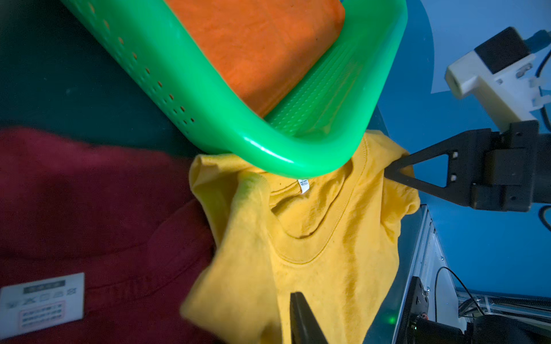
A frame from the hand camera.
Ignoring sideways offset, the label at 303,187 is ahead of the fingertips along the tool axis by 10 centimeters.
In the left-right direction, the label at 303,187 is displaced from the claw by 3 centimeters right.
